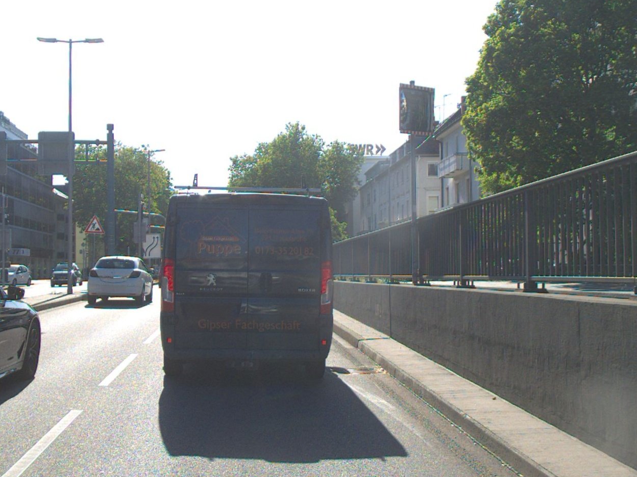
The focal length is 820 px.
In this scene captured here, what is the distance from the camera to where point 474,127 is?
30.1m

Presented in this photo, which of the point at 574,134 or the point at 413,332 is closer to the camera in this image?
the point at 413,332

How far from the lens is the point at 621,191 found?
647cm

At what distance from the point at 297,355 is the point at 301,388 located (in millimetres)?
404

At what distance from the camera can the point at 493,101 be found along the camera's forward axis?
2995 cm

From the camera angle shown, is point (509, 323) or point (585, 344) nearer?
point (585, 344)

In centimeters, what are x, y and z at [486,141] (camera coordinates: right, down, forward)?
(645, -356, 3232)

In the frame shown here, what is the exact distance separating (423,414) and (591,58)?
23.7 metres

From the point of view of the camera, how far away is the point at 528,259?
8.51 metres

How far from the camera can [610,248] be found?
668cm

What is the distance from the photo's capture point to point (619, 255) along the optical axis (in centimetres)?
657

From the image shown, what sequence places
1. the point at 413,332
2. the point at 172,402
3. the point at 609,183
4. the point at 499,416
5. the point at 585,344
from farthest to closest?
1. the point at 413,332
2. the point at 172,402
3. the point at 499,416
4. the point at 609,183
5. the point at 585,344

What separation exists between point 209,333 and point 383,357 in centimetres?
321

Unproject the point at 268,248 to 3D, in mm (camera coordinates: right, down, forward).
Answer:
(-570, 110, 9339)

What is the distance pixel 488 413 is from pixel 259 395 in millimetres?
2593

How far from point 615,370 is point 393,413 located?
2.70 meters

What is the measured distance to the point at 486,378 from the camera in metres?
8.69

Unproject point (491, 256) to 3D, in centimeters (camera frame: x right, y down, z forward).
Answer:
(198, 20, 964)

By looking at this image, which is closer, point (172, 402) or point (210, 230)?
point (172, 402)

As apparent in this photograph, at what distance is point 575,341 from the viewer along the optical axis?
647 cm

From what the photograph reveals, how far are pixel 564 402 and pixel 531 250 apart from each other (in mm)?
2026

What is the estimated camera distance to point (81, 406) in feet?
26.5

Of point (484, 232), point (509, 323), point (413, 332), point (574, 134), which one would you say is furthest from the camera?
point (574, 134)
